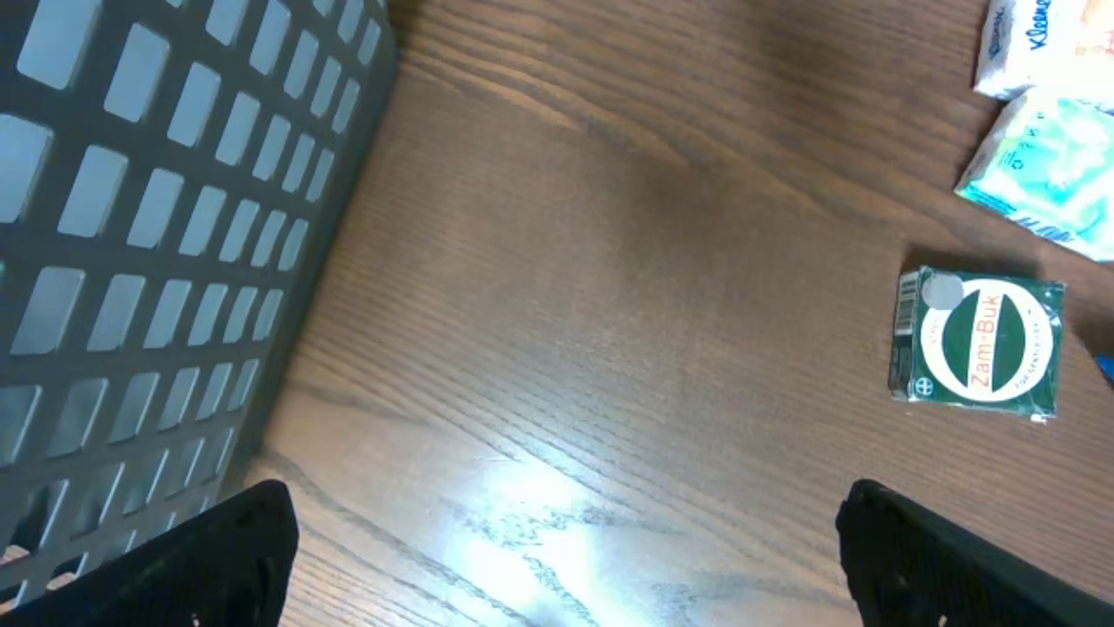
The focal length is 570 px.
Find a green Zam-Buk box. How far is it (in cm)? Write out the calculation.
Location: (977, 321)
Endpoints: (970, 407), (985, 276)
Apparent size = sqrt((985 - 970)^2 + (407 - 276)^2) = 132 px
Real size ≈ 6.0 cm
Depth = focal length * real size / apparent size = 570 * 6.0 / 132 = 25.9 cm
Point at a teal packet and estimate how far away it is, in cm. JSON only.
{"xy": [1038, 173], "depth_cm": 25.2}
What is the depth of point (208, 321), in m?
0.23
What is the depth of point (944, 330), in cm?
25.8
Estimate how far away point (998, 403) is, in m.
0.25
